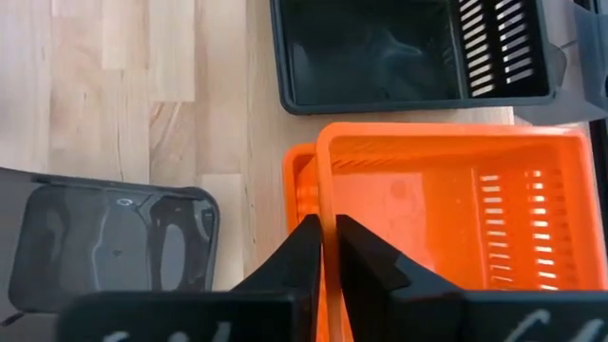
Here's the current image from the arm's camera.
Prompt: How far to the side of the end effector does the black basket near (459, 61) lie?
Response: For the fingers to line up with the black basket near (459, 61), the hand should shift 10.5 cm to the right.

Prompt: The orange basket near (469, 193) — how far ahead of the fingertips along the approach axis?
Response: Only counting the approach direction, the orange basket near (469, 193) is forward of the fingertip plane by 9.0 cm.

Prompt: How far must you still advance to be level with the black basket near (459, 61)?
Response: The gripper's remaining advance to be level with the black basket near (459, 61) is 14.7 cm.

